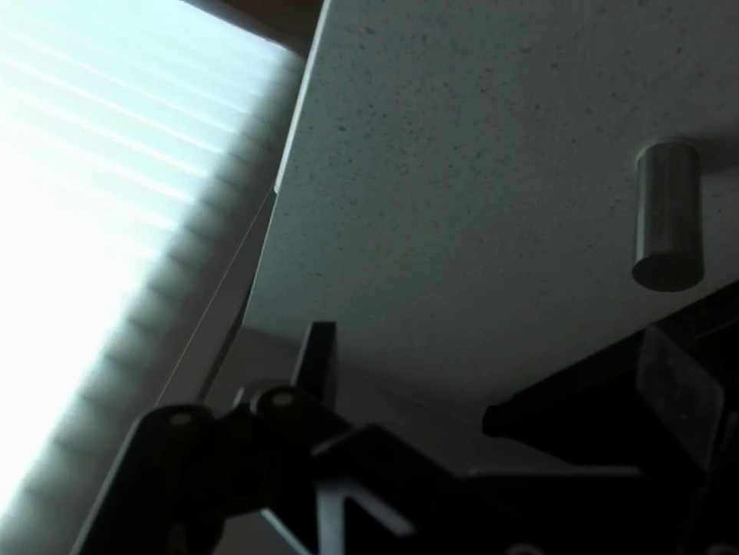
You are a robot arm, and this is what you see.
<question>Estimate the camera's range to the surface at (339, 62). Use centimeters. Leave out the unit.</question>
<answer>32.6</answer>
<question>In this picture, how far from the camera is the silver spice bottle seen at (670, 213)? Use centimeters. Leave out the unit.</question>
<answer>27.6</answer>
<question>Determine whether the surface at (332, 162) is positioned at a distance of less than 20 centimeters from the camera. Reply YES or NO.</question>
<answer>NO</answer>
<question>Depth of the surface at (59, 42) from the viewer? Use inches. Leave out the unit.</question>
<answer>34.8</answer>
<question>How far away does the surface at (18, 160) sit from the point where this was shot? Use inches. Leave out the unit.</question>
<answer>30.9</answer>
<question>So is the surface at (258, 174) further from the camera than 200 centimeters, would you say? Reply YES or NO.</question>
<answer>NO</answer>
